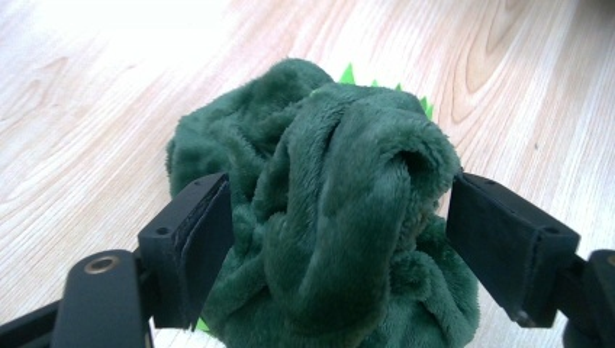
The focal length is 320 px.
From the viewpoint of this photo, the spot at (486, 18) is 9.5 inches away.
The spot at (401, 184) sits 3.0 inches from the camera.
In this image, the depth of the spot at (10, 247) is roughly 7.3 inches.
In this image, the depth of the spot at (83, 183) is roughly 7.8 inches.
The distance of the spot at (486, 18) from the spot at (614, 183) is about 5.7 inches.
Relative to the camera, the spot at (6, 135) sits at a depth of 8.3 inches.
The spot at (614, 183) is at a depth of 7.7 inches.
